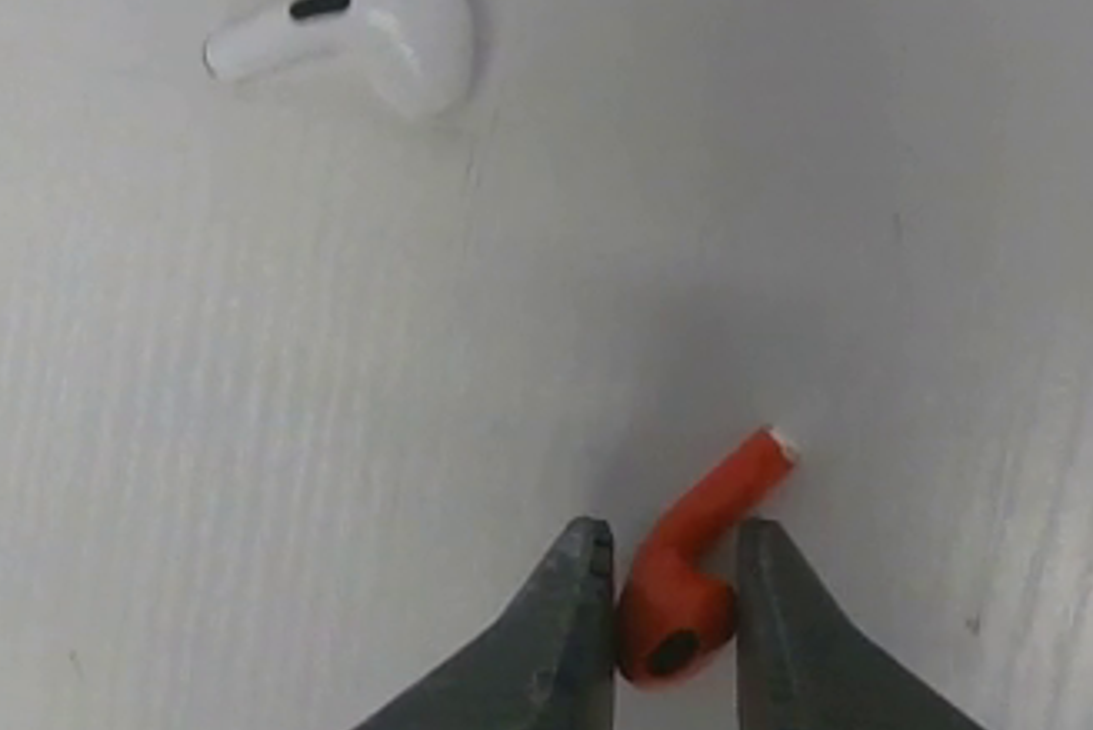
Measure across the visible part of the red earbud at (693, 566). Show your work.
Real span: about 3.0 cm
Edges: (649, 685), (740, 441)
Span in pixels = sqrt((740 - 649)^2 + (685 - 441)^2) = 260 px
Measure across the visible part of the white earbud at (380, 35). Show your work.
Real span: about 2.5 cm
Edges: (262, 11), (474, 55)
Span in pixels = sqrt((474 - 262)^2 + (55 - 11)^2) = 217 px
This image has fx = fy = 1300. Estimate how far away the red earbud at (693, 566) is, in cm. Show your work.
Distance = focal length * real span / span in pixels = 1300 * 3.0 / 260 = 15.0 cm
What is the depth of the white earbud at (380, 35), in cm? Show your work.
Distance = focal length * real span / span in pixels = 1300 * 2.5 / 217 = 15.0 cm
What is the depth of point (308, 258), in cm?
15.6
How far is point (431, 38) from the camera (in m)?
0.146
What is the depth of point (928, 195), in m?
0.148
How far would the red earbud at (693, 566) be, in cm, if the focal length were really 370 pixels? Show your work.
Distance = focal length * real span / span in pixels = 370 * 3.0 / 260 = 4.3 cm
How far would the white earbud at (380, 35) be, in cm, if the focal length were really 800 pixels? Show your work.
Distance = focal length * real span / span in pixels = 800 * 2.5 / 217 = 9.2 cm
